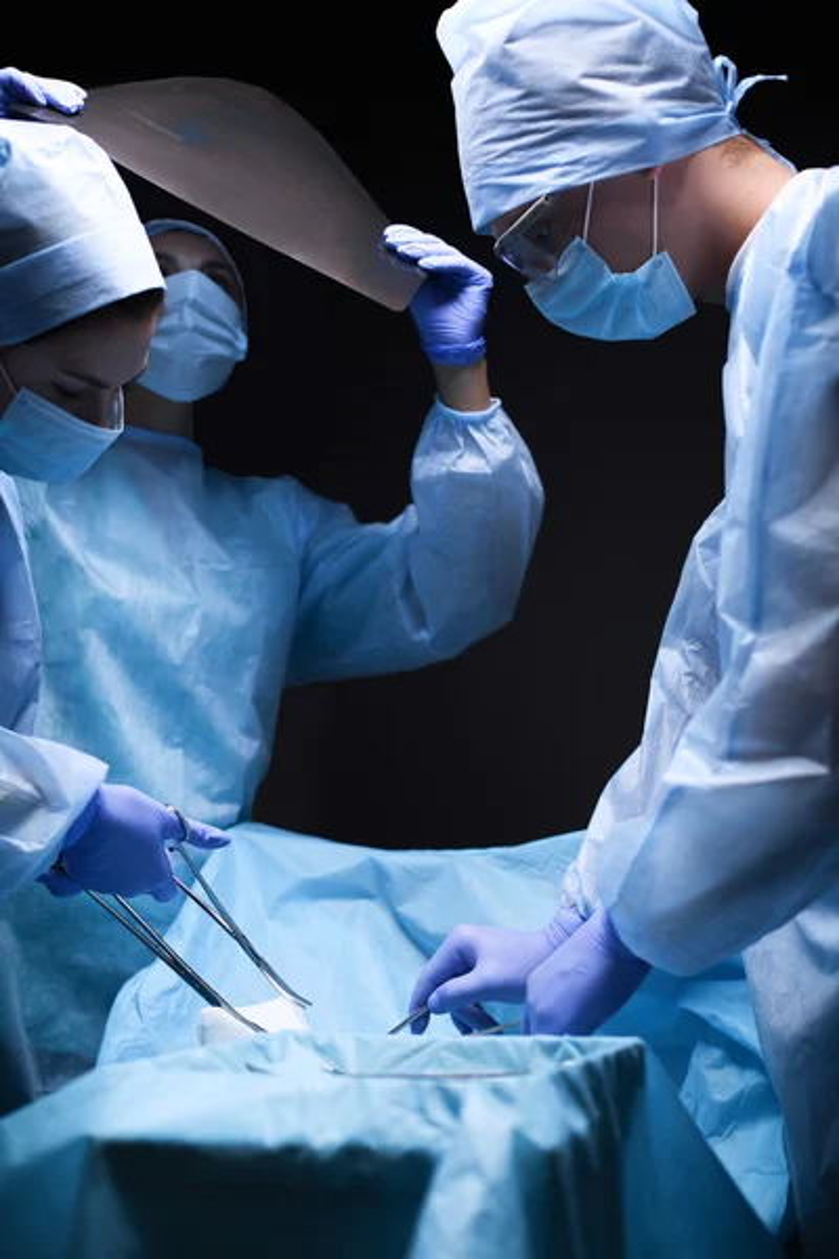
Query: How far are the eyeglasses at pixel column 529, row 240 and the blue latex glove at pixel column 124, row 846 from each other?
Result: around 0.55 m
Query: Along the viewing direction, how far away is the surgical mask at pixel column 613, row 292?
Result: around 1.55 m
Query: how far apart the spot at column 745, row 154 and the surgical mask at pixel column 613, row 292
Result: around 0.14 m
